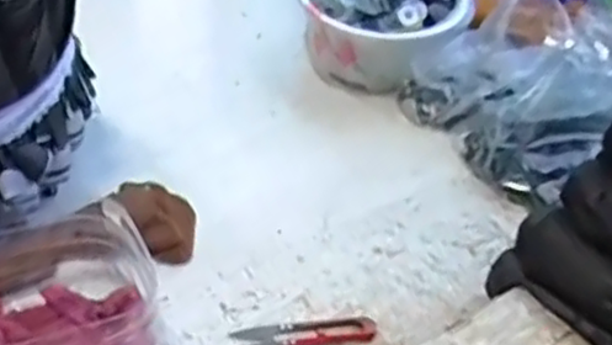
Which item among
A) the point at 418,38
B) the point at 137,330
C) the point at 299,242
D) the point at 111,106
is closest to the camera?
the point at 137,330

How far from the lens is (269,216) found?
80.3 centimetres

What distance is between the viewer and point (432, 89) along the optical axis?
90.5 cm

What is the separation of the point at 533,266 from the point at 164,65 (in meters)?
0.524

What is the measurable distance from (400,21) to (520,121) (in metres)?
0.174

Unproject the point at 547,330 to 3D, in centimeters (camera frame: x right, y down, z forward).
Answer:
(18.3, 12.0, 64.4)

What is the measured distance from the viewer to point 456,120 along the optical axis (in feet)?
2.966

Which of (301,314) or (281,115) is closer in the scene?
(301,314)

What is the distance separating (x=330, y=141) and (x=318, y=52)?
12.8cm

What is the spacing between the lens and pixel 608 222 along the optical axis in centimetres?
63.8

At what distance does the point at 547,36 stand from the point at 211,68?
379 mm

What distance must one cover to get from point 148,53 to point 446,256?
0.480m

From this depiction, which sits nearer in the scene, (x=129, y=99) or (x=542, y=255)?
(x=542, y=255)

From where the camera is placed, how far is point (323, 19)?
916 mm

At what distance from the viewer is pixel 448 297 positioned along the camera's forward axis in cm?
73.2

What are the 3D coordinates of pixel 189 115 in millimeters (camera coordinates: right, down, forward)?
(-131, -64, 948)

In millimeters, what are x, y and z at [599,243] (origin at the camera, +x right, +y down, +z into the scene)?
(222, 54, 649)

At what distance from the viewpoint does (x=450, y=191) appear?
32.83 inches

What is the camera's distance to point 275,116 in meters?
0.917

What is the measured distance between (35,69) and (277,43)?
0.403 meters

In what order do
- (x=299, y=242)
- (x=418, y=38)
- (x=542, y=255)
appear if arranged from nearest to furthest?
1. (x=542, y=255)
2. (x=299, y=242)
3. (x=418, y=38)

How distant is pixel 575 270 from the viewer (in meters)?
0.662

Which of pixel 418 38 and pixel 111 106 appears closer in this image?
pixel 418 38
